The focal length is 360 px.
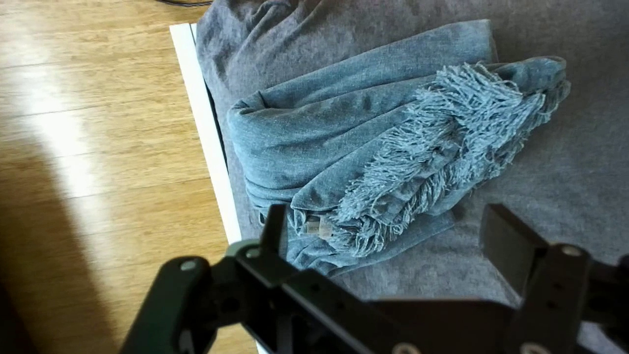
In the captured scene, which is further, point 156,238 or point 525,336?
point 156,238

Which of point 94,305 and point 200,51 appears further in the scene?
point 94,305

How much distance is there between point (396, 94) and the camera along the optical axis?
23.35 inches

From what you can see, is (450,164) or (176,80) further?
(176,80)

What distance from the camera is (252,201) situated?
673 millimetres

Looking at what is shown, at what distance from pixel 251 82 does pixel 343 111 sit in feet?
0.643

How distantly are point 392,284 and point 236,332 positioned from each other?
0.827 metres

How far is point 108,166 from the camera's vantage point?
1.196m

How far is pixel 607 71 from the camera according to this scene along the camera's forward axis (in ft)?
2.353

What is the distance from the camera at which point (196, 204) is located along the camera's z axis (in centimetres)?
126.3

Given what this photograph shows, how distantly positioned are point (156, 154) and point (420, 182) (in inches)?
35.88

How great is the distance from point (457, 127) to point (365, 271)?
1.404 feet

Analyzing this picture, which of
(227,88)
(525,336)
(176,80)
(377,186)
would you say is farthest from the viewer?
(176,80)

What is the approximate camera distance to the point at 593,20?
69.3cm

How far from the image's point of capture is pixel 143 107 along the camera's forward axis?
113.9cm

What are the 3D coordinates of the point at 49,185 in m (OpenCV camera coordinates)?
(-0.886, 0.020, 1.196)

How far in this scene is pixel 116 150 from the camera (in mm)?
1179

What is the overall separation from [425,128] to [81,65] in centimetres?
105.3

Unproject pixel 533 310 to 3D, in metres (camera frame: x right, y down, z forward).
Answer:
(0.049, 0.030, 0.083)

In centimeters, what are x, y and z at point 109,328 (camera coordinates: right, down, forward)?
(-79.5, 57.3, 138.2)

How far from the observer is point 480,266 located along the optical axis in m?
0.839

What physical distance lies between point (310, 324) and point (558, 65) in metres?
0.584

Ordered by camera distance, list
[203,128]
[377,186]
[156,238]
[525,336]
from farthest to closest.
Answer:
[156,238]
[203,128]
[377,186]
[525,336]
